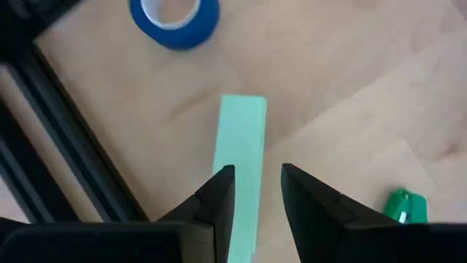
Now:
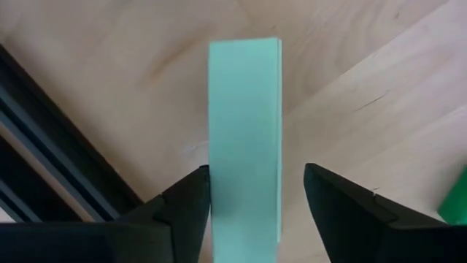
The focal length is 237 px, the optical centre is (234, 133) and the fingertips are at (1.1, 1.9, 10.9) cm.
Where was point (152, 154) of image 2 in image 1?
[162, 177]
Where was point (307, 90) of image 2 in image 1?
[280, 134]
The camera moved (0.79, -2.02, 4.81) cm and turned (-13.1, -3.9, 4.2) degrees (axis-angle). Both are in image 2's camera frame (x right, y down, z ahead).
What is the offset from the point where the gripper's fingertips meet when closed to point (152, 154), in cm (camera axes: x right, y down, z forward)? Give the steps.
Match in image 1: (162, 177)
Lens distortion: small
Without the rotation = (162, 177) rotated by (13.1, 3.9, -4.2) degrees = (182, 126)
Parallax in x = 182 - 152 = 30 px
Pixels from centre = 182 - 234 = -52 px
Depth = (focal length * move right - pixels from centre * move ahead) / parallax = (237 * 0.79 - (-52) * 4.81) / 30 = (187.23 - (-250.12)) / 30 = 437.35 / 30 = 14.6 cm
Right of the camera = (x - centre x) * depth / focal length = (152 - 234) * 14.6 / 237 = -5.1 cm
Down from the camera = (y - centre y) * depth / focal length = (154 - 133) * 14.6 / 237 = 1.3 cm
Offset = (right, down, depth) - fingertips = (-5.1, 1.3, 14.6) - (1.1, 1.9, 10.9) = (-6.2, -0.6, 3.7) cm
Would the fingertips close on that exact spot? no
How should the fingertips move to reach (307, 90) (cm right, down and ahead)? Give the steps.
Match in image 1: (280, 134)
Lens distortion: small
Without the rotation = (280, 134) rotated by (13.1, 3.9, -4.2) degrees = (296, 74)
Parallax in y = 74 - 90 = -16 px
Pixels from centre = 74 - 133 = -59 px
Depth = (focal length * move down - pixels from centre * move ahead) / parallax = (237 * (-2.02) - (-59) * 4.81) / (-16) = (-478.74 - (-283.79)) / (-16) = -194.95 / (-16) = 12.2 cm
Right of the camera = (x - centre x) * depth / focal length = (307 - 234) * 12.2 / 237 = 3.8 cm
Down from the camera = (y - centre y) * depth / focal length = (90 - 133) * 12.2 / 237 = -2.2 cm
Offset = (right, down, depth) - fingertips = (3.8, -2.2, 12.2) - (1.1, 1.9, 10.9) = (2.7, -4.1, 1.3) cm
Would the fingertips close on that exact spot? no
